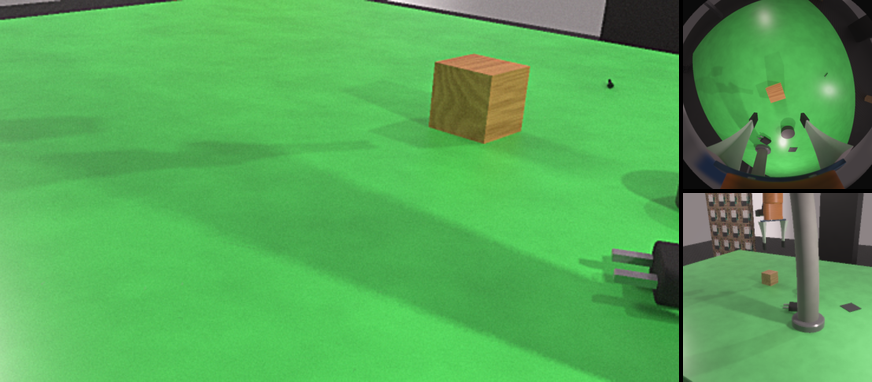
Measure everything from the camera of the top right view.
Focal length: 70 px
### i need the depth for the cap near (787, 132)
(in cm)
27 cm

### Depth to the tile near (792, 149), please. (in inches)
13 in

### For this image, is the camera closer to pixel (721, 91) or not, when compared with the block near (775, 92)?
no

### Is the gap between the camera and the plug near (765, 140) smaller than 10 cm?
no

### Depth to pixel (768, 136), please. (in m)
0.31 m

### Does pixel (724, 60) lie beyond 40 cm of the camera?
no

